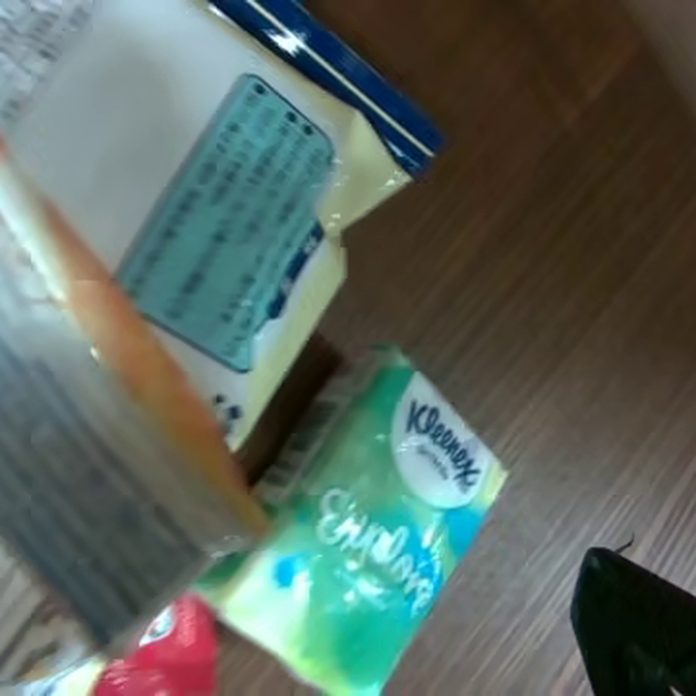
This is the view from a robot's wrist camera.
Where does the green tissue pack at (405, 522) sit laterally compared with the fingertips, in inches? 1.3 inches right
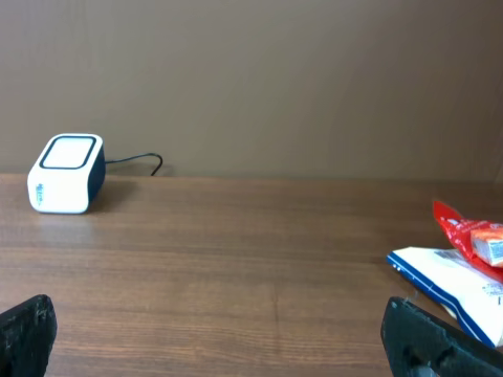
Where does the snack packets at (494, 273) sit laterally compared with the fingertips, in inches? 10.2 inches right
